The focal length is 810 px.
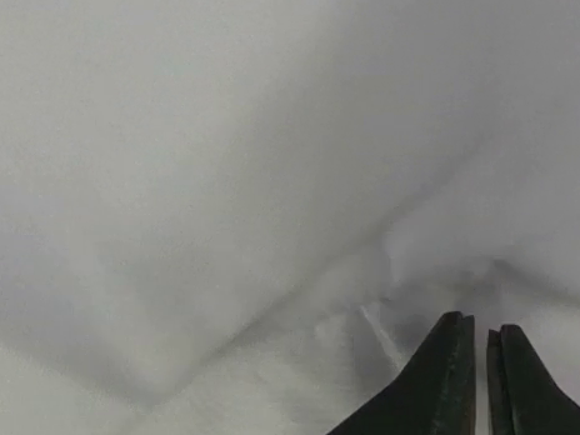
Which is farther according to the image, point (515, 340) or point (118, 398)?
point (118, 398)

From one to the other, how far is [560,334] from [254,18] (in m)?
0.09

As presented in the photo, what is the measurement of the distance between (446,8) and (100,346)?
3.26 inches

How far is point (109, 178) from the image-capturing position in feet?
0.45

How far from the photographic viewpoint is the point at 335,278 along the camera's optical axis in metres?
0.15

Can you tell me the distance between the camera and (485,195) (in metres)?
0.15

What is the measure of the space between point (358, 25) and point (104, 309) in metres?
0.06

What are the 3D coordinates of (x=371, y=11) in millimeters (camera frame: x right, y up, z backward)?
(14, 33, -131)

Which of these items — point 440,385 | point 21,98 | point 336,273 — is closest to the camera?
point 440,385

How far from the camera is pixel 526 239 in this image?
0.15m

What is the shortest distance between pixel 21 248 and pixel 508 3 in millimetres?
88

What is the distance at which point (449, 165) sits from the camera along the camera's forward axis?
0.15 metres

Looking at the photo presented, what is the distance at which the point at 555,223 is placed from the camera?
151 millimetres

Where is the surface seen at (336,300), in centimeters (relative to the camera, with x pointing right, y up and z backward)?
(1.0, -1.6, -15.5)

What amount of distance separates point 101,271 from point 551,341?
8.7 cm

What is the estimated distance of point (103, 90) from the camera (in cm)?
13.2

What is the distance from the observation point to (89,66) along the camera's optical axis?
5.14 inches

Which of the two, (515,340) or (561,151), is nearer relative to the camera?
(515,340)

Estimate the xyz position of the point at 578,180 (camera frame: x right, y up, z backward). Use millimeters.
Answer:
(56, 7, -149)

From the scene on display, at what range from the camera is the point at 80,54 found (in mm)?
130

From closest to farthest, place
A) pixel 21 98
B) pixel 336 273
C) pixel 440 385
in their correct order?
pixel 440 385
pixel 21 98
pixel 336 273

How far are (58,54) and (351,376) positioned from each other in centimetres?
7.5
